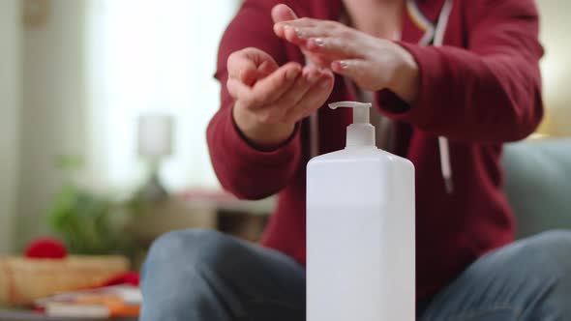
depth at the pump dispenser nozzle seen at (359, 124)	89.5 centimetres.
